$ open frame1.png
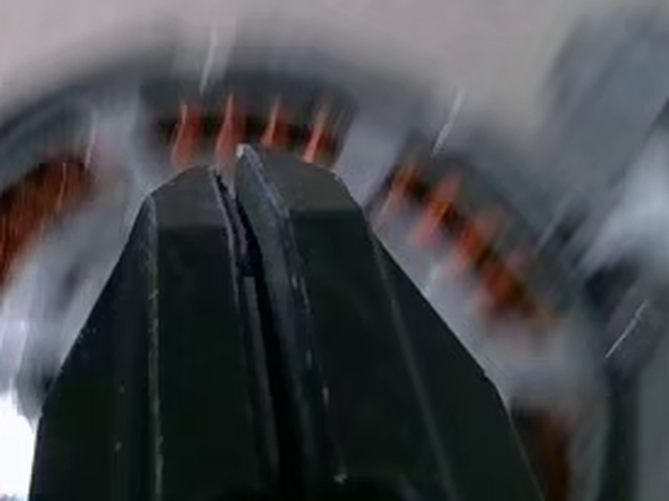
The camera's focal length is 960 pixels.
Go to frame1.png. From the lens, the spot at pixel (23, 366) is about 10.6 centimeters away.
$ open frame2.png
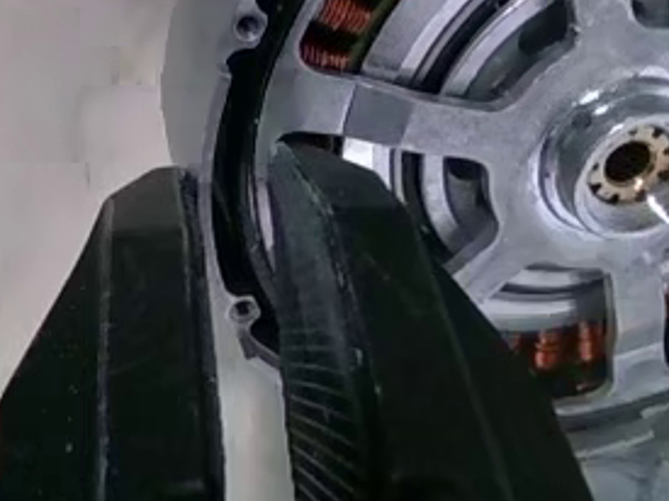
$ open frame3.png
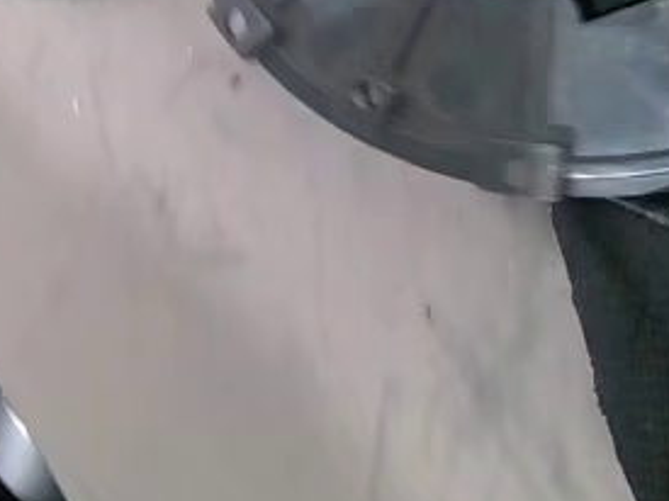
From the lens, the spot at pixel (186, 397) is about 17.2 centimeters away.
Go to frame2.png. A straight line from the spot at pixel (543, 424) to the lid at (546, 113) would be 4.9 centimeters long.
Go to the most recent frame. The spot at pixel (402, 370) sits 14.2 centimeters from the camera.
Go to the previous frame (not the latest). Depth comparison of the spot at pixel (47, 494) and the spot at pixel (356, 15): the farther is the spot at pixel (356, 15).
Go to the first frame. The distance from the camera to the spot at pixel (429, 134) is 12.7 centimeters.
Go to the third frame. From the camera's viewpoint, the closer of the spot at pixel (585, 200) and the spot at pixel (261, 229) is the spot at pixel (585, 200).
